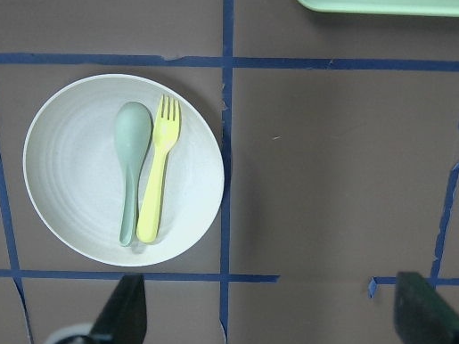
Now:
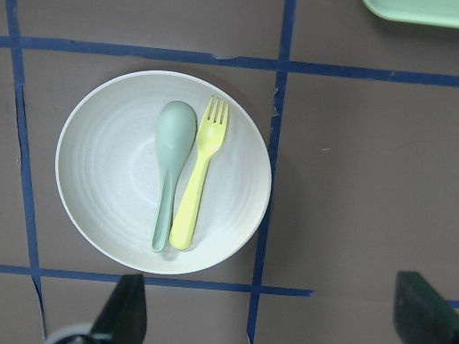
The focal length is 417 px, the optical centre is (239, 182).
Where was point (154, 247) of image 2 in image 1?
[122, 241]
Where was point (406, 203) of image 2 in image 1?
[359, 185]
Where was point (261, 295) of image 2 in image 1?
[230, 283]
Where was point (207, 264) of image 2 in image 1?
[173, 255]
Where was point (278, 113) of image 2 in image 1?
[227, 107]
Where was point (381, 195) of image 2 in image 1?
[333, 179]
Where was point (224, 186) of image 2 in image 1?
[184, 180]
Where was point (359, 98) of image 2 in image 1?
[302, 87]
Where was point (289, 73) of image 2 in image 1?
[234, 68]
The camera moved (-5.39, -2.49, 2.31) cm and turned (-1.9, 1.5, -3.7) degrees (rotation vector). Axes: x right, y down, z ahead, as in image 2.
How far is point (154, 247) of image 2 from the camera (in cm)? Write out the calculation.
Same point in image 1: (122, 241)
Lens distortion: small
With the camera's turn undone = (122, 241) rotated by (1.9, -1.5, 3.7) degrees = (107, 219)
Parallax in x = 107 - 154 = -47 px
Pixels from centre = 107 - 239 = -132 px
Depth = (focal length * move right - pixels from centre * move ahead) / parallax = (417 * (-5.39) - (-132) * 2.31) / (-47) = (-2247.63 - (-304.92)) / (-47) = -1942.71 / (-47) = 41.3 cm
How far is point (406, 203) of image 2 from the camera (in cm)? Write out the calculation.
Same point in image 1: (359, 185)
Lens distortion: small
With the camera's turn undone = (359, 185) rotated by (1.9, -1.5, 3.7) degrees = (347, 179)
Parallax in x = 347 - 406 = -59 px
Pixels from centre = 347 - 239 = 108 px
Depth = (focal length * move right - pixels from centre * move ahead) / parallax = (417 * (-5.39) - 108 * 2.31) / (-59) = (-2247.63 - 249.48) / (-59) = -2497.11 / (-59) = 42.3 cm
